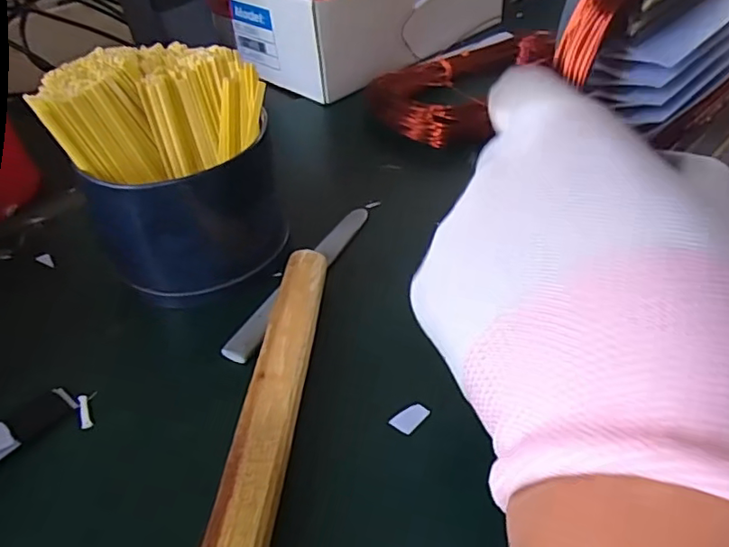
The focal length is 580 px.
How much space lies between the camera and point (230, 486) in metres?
0.208

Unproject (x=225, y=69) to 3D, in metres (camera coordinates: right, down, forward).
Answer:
(-0.074, -0.109, 0.307)

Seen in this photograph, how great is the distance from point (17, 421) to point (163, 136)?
0.149 meters

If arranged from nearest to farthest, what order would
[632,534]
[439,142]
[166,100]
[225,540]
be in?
[632,534], [225,540], [166,100], [439,142]

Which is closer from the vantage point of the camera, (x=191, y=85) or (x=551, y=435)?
(x=551, y=435)

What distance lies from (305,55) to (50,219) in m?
0.225

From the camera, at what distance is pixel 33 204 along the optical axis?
386 millimetres

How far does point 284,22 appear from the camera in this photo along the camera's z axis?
0.453 m

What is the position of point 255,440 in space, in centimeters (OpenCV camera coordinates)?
(-4.2, 6.4, 22.1)

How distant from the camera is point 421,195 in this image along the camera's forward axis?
41.9 cm

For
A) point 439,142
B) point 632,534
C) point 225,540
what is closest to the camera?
point 632,534

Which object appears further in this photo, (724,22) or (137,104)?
(137,104)

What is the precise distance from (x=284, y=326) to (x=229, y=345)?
32 millimetres

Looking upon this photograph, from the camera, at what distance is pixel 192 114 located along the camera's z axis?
29.9 centimetres

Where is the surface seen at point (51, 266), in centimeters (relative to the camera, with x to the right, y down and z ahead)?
(-18.5, -0.4, 34.1)

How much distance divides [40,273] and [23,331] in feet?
0.156

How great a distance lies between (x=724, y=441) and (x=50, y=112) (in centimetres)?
28.0

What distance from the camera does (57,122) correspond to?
0.860 feet

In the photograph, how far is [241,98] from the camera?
0.306 metres

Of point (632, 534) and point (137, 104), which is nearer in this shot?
point (632, 534)

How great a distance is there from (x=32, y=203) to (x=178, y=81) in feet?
0.531

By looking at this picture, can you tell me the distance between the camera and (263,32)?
1.572 ft

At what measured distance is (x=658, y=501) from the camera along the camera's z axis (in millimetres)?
117
